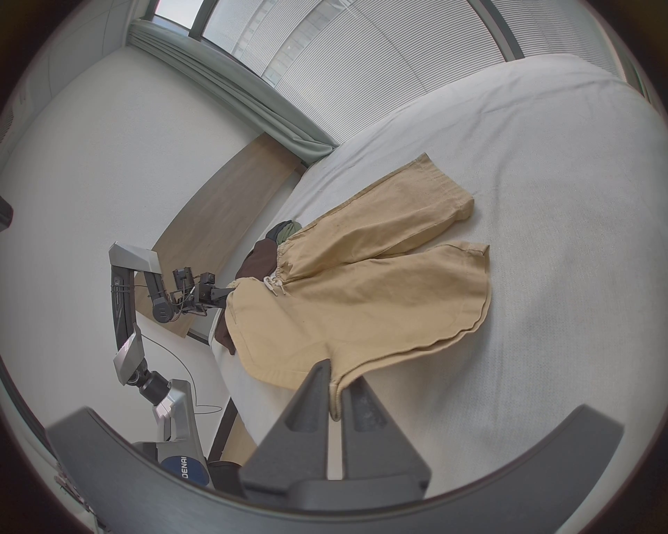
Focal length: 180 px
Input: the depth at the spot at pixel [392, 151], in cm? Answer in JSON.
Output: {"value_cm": 46.3}
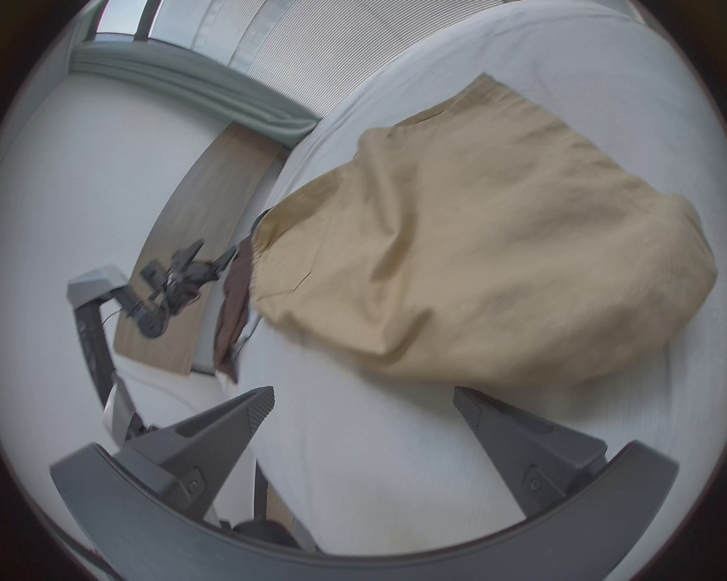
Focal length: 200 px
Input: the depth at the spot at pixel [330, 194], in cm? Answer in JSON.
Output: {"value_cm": 24.6}
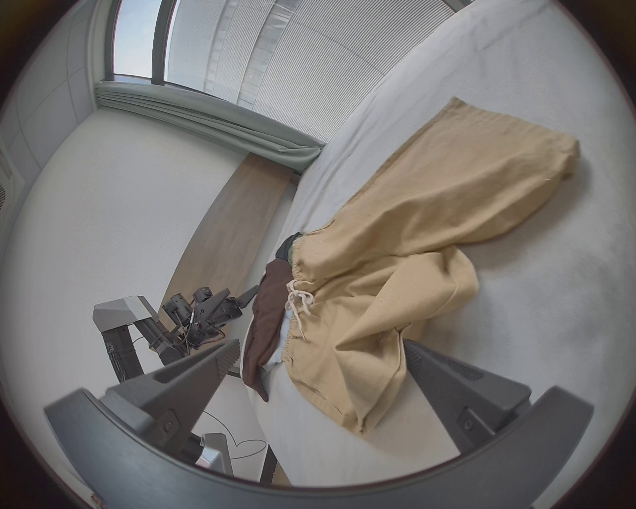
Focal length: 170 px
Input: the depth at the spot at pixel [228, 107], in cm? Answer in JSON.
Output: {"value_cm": 84.6}
